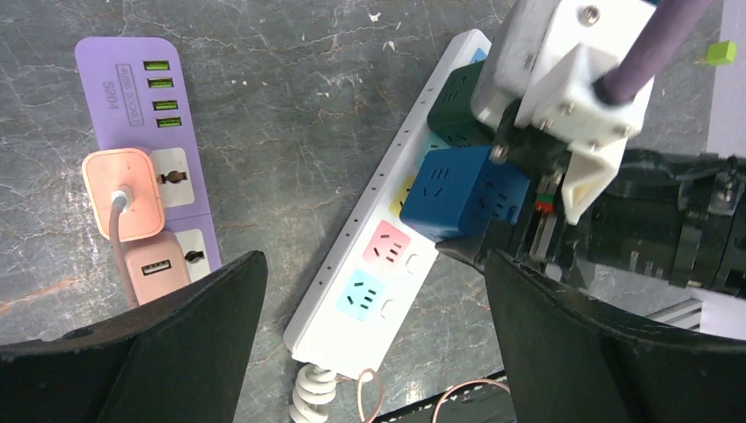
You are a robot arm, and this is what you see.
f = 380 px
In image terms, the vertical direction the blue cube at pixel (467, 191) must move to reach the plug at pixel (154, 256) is down.
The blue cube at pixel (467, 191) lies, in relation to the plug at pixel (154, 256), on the right side of it in the image.
